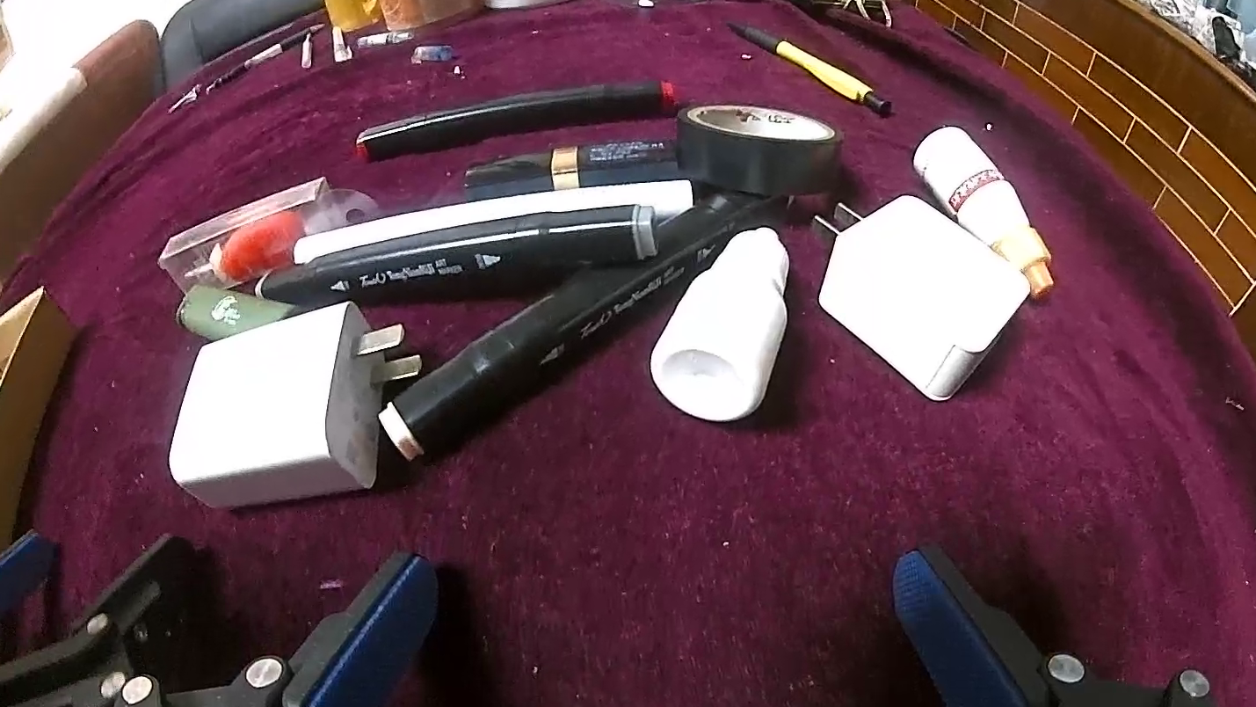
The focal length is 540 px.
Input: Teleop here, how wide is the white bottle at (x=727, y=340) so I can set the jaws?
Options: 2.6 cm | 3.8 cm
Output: 2.6 cm
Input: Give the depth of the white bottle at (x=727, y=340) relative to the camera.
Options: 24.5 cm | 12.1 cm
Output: 12.1 cm
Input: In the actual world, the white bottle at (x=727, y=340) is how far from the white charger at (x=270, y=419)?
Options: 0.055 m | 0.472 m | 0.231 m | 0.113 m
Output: 0.113 m
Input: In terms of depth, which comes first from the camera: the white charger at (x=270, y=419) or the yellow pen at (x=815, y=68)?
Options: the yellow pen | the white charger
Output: the white charger
